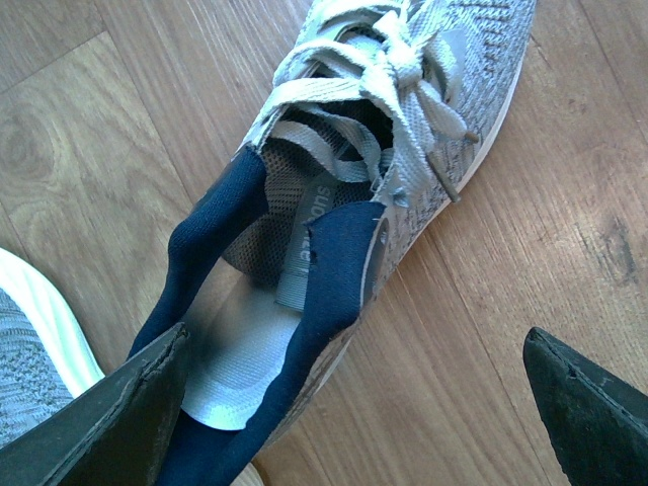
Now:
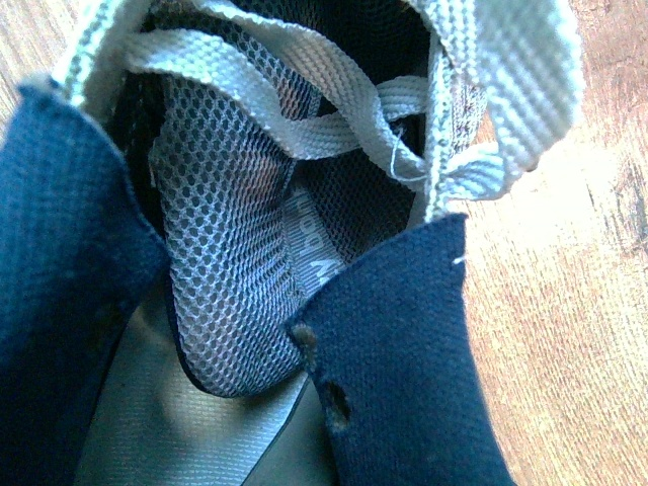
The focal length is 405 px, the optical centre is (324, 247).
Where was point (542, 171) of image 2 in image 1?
[544, 226]
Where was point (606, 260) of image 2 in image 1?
[603, 289]
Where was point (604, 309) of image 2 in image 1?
[605, 327]
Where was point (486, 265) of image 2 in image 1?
[507, 295]
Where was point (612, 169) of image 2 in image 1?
[599, 222]
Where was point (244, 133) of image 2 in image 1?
moved
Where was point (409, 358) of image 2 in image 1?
moved
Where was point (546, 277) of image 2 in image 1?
[554, 303]
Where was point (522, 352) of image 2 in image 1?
hidden
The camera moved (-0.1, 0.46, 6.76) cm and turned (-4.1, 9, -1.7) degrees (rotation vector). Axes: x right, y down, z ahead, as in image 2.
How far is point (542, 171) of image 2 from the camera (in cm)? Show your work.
In image 1: (544, 226)
Lens distortion: small
Without the rotation = (544, 226) rotated by (4.1, -9, 1.7) degrees = (469, 204)
Shift in x = 469 - 542 = -73 px
Pixels from centre = 469 - 324 = 145 px
Depth = (focal length * move right - pixels from centre * move ahead) / shift = (405 * (-0.1) - 145 * 6.76) / (-73) = (-40.5 - 980.2) / (-73) = -1020.7 / (-73) = 14.0 cm
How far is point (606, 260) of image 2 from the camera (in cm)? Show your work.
In image 1: (603, 289)
Lens distortion: small
Without the rotation = (603, 289) rotated by (4.1, -9, 1.7) degrees = (516, 264)
Shift in x = 516 - 606 = -90 px
Pixels from centre = 516 - 324 = 192 px
Depth = (focal length * move right - pixels from centre * move ahead) / shift = (405 * (-0.1) - 192 * 6.76) / (-90) = (-40.5 - 1297.92) / (-90) = -1338.42 / (-90) = 14.9 cm
